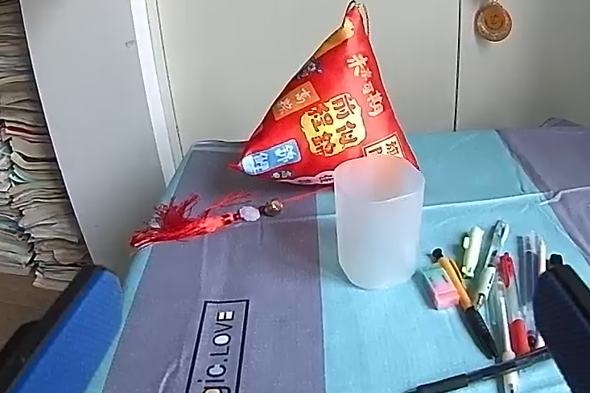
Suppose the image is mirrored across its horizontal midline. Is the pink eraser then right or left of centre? Right.
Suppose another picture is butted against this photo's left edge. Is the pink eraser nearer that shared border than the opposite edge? No.
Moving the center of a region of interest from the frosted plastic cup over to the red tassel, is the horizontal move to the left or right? Left.
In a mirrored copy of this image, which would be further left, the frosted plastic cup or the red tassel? The frosted plastic cup.
